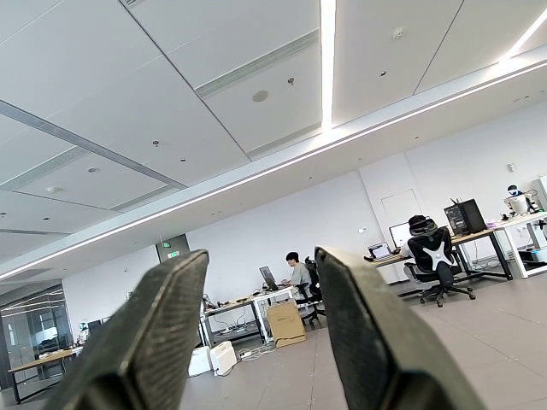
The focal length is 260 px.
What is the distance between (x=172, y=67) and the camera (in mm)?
1731

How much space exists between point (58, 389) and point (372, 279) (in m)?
0.073

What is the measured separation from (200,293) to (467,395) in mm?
74

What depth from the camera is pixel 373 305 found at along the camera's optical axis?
0.062m

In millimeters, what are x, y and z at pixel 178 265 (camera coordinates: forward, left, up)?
(76, 27, -11)

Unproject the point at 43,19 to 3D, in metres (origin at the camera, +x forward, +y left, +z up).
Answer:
(1.248, 1.117, 1.040)

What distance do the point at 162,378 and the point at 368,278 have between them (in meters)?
0.058

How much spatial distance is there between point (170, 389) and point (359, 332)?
0.050m

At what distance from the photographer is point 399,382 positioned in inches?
2.01

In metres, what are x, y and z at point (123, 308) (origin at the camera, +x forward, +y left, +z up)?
(0.064, 0.035, -0.020)

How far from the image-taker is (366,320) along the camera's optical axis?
6.0 centimetres

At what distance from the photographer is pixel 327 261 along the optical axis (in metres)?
0.082

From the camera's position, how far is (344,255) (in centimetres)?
8.0

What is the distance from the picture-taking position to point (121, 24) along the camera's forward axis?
1.395 metres

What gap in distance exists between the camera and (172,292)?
69mm

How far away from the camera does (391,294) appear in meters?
0.066

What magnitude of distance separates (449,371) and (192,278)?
6.8 cm
